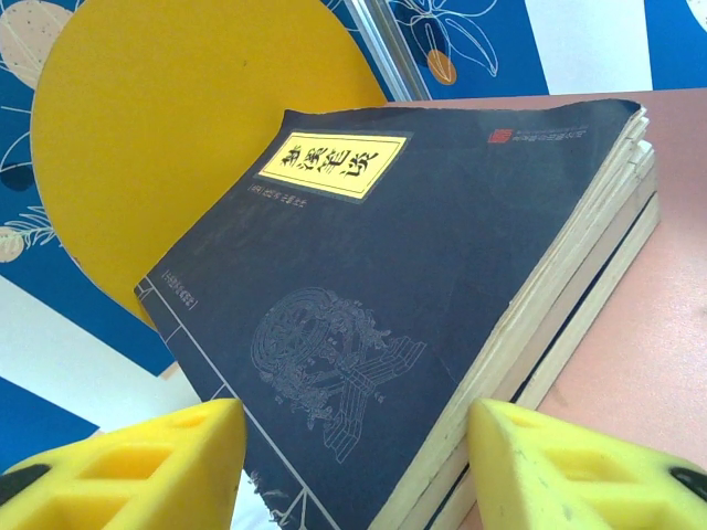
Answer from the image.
<question>Along the viewing direction, how far away is the surface at [92, 108] in cm?</question>
<answer>19.1 cm.</answer>
<question>Please compute the straight-line distance between the surface at [261, 329] and the surface at [66, 34]. Give it in cm.</question>
<answer>15.2 cm.</answer>
<question>At what distance from the camera does the surface at [494, 325] appear in cm?</question>
<answer>10.1 cm.</answer>
<question>So how far away from us is the surface at [261, 329] in this picture in cm?</question>
<answer>14.6 cm.</answer>
<question>What's the depth to the surface at [684, 85] in cm?</question>
<answer>38.4 cm.</answer>
<question>Is the surface at [66, 34] farther from the camera than the surface at [384, 232]?</question>
<answer>Yes.</answer>
